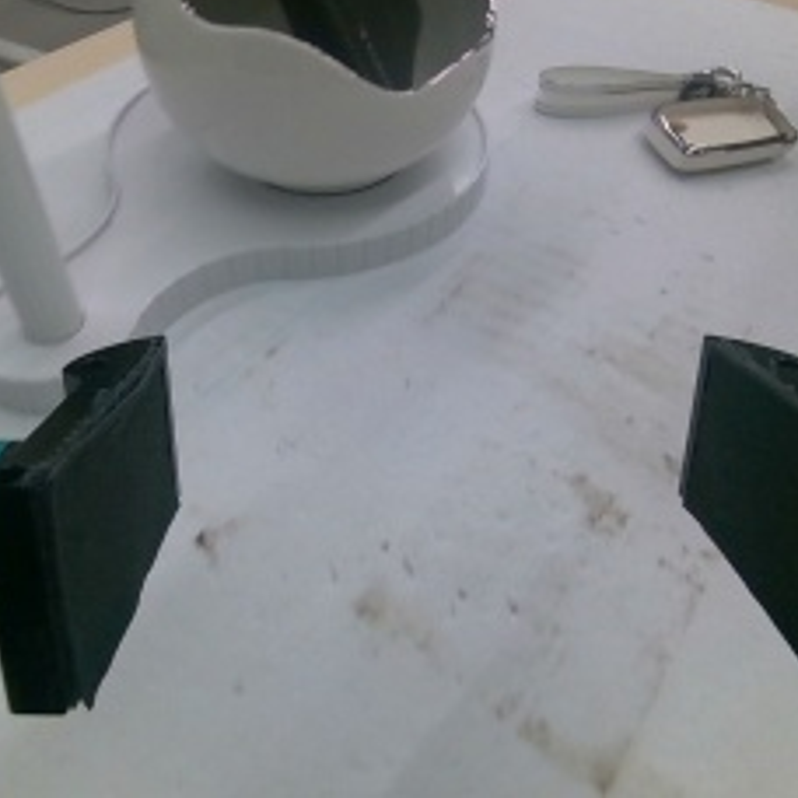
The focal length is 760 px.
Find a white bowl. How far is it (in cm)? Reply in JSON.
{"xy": [316, 120], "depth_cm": 25.5}
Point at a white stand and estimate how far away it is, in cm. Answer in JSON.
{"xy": [218, 232], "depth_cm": 29.0}
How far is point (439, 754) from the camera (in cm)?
18.2
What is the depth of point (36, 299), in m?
0.241
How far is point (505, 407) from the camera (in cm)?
25.3
